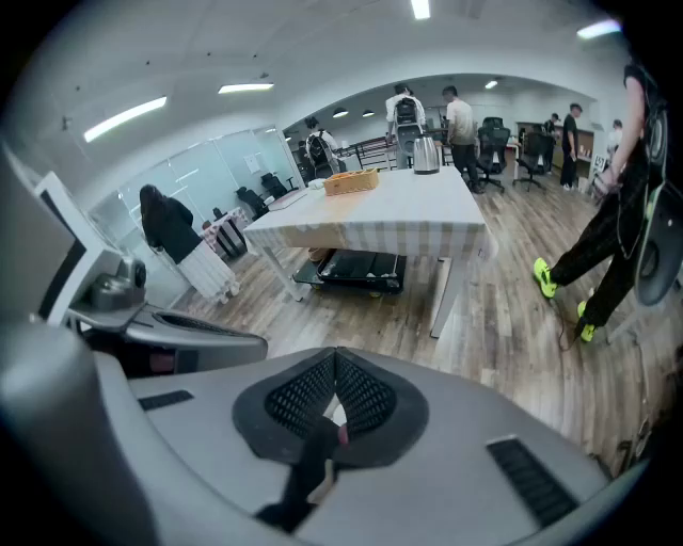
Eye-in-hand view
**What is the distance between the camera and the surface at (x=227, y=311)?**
about 1.606 meters

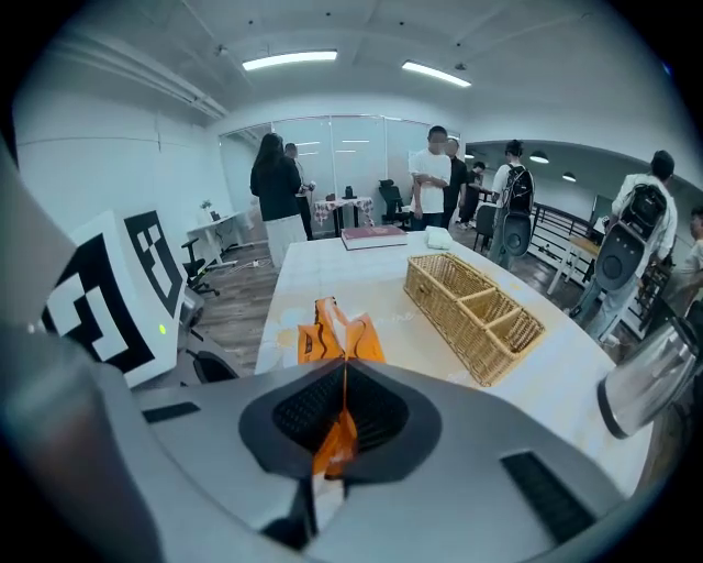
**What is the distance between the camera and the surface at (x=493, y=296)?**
about 0.275 meters

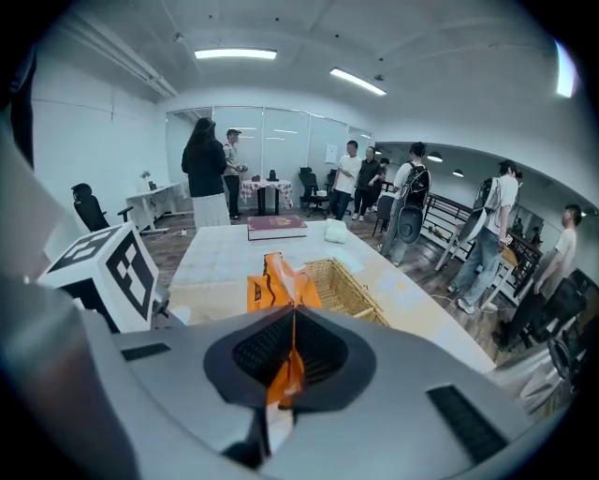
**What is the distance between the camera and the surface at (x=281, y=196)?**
about 3.154 meters

